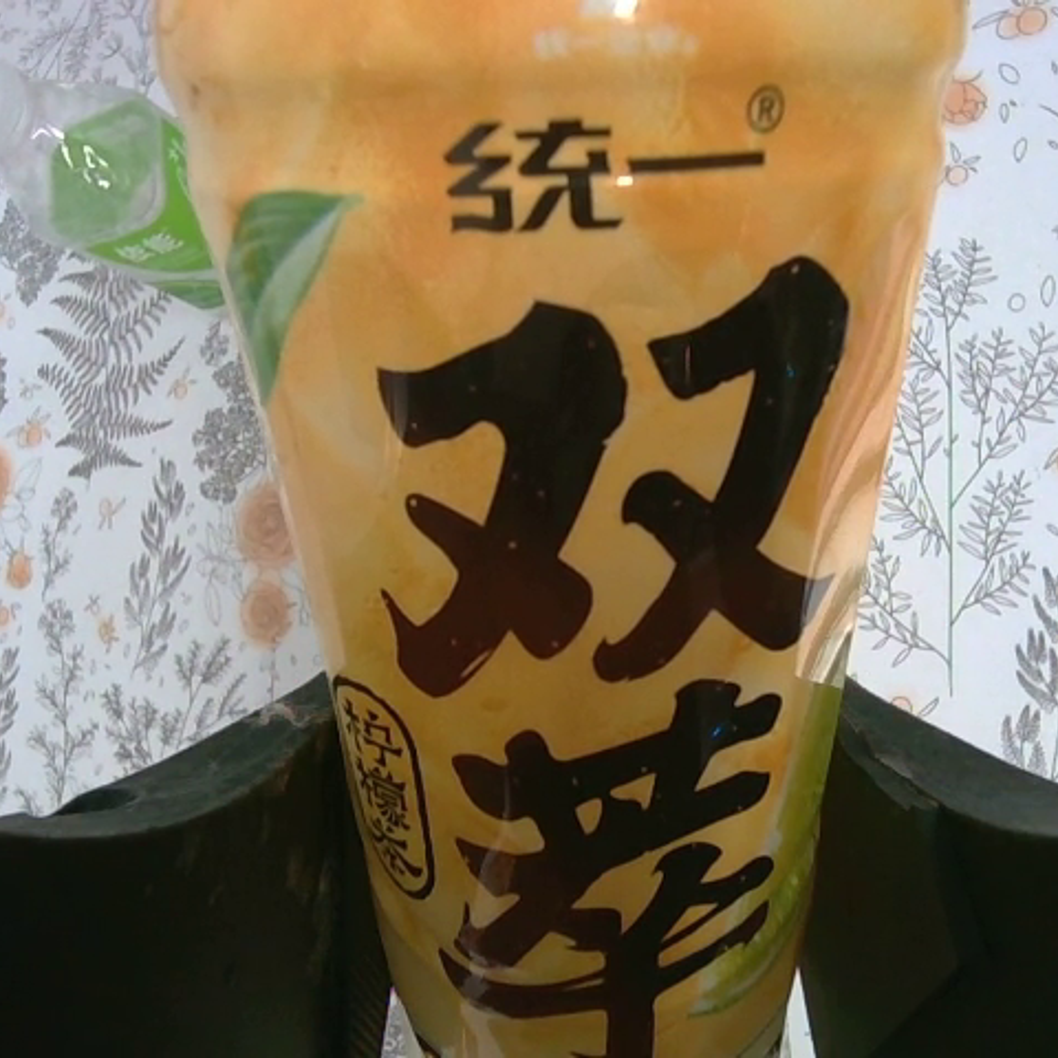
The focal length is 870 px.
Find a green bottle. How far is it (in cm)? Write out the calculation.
Position in the image: (91, 159)
Edges: (44, 239), (110, 87)
Span in the image = √((110 − 44)² + (239 − 87)²) = 166 px
Physical span ≈ 6.2 cm
Depth = focal length × physical span ÷ span in the image = 870 × 6.2 ÷ 166 = 32.5 cm
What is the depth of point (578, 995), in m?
0.093
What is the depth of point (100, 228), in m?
0.326
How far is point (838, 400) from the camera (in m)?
0.071
